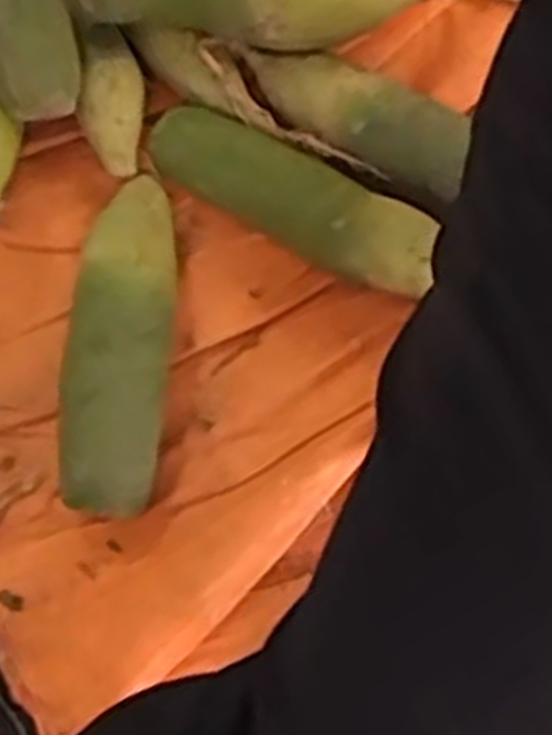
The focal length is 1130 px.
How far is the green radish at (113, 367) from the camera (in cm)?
62.8
